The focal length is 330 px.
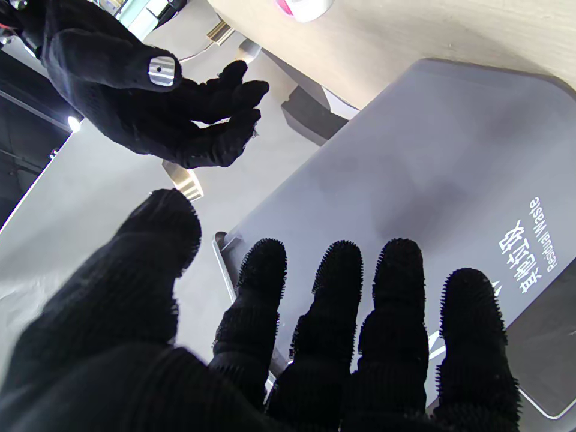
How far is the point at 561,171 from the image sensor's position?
20.7 cm

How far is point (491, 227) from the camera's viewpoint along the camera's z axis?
8.06 inches

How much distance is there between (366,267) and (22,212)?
1.164 metres

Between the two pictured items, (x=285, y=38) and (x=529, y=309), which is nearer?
(x=529, y=309)

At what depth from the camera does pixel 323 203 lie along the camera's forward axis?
266 mm

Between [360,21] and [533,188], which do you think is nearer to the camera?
[533,188]

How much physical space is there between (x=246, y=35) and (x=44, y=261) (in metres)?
0.824

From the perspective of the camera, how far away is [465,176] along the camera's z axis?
204 mm

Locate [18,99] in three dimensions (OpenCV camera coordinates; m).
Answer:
(-3.731, -1.602, 4.560)

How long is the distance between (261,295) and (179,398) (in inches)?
3.32

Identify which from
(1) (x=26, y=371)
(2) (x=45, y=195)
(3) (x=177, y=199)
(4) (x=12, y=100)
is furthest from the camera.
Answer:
(4) (x=12, y=100)

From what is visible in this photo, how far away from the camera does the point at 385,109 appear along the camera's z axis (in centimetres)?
27.5

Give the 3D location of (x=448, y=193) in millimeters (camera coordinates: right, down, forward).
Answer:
(101, -14, 206)

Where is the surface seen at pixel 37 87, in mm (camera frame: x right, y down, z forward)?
(-3673, -1882, 4842)

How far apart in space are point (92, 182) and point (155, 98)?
85.1 centimetres

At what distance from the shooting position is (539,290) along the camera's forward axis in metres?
0.278

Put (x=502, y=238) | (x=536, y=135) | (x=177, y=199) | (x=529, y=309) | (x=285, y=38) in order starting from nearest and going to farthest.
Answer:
(x=177, y=199) → (x=536, y=135) → (x=502, y=238) → (x=529, y=309) → (x=285, y=38)

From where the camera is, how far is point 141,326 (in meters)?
0.062

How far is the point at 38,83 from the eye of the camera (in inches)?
192.35

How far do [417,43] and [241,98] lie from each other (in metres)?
0.153

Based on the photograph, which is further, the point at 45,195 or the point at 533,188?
the point at 45,195

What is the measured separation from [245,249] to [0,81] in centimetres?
588.9

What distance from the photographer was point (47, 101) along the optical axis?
189.63 inches
